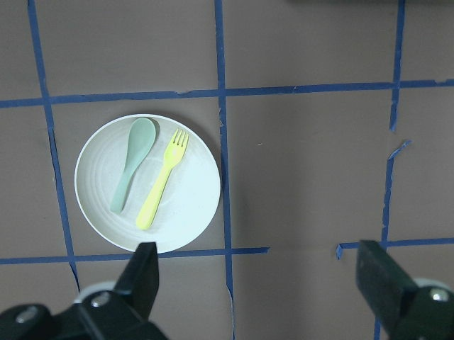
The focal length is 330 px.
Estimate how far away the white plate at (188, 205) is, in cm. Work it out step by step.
Real span ≈ 20.1 cm
Opposite edges: (74, 179), (219, 186)
Span in pixels = sqrt((219 - 74)^2 + (186 - 179)^2) = 145 px
Distance = focal length * real span / span in pixels = 330 * 20.1 / 145 = 45.7 cm
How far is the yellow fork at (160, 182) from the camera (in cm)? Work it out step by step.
Real span ≈ 15.5 cm
Opposite edges: (139, 228), (184, 132)
Span in pixels = sqrt((184 - 139)^2 + (228 - 132)^2) = 106 px
Distance = focal length * real span / span in pixels = 330 * 15.5 / 106 = 48.3 cm
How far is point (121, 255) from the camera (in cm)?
50.6
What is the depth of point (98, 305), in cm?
9.5
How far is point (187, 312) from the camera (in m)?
0.529
